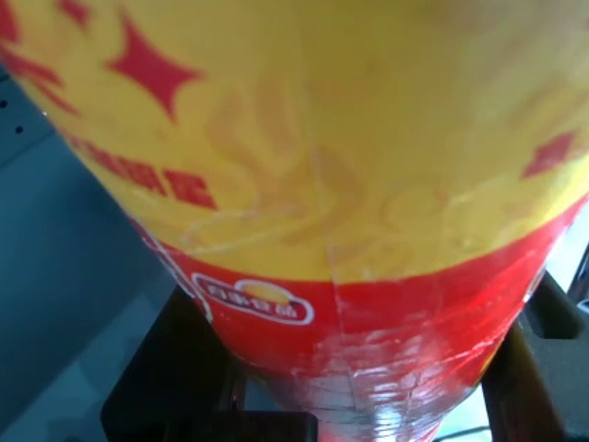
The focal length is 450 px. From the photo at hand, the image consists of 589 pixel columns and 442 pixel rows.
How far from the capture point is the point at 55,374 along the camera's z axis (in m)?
0.257

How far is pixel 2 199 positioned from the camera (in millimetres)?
311

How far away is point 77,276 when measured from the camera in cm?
29.0

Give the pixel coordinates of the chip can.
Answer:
(349, 232)

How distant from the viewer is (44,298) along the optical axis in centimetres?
28.0

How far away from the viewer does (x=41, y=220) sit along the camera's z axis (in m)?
0.309

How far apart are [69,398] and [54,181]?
153 millimetres

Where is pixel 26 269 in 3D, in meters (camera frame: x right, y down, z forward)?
(-0.166, 0.030, 0.288)

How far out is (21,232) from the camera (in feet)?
0.988

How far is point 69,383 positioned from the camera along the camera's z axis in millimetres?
254

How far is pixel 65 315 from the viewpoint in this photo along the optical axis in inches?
10.84

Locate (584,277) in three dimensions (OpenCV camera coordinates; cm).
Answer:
(26.0, 5.1, 38.6)

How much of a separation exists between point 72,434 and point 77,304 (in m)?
0.074
